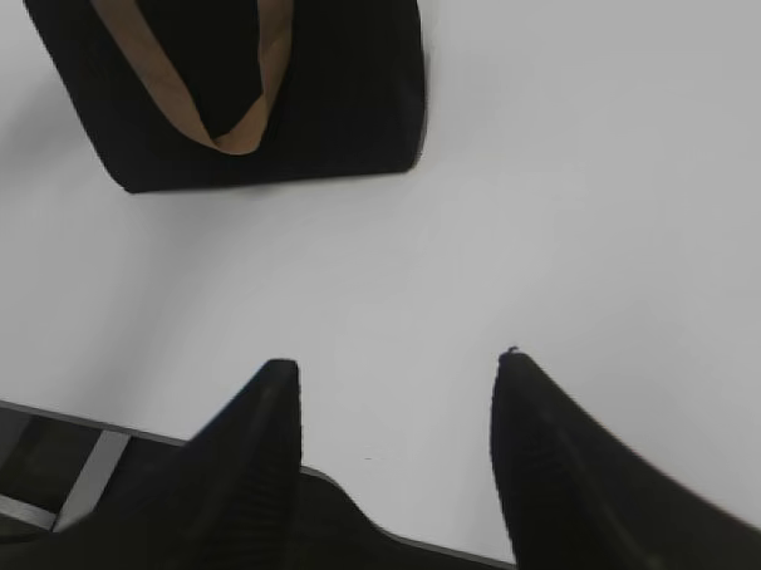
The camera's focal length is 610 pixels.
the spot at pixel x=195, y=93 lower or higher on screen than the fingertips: higher
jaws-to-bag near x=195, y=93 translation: left 0.127 metres / up 0.015 metres / forward 0.327 metres
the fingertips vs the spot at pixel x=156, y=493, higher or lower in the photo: higher
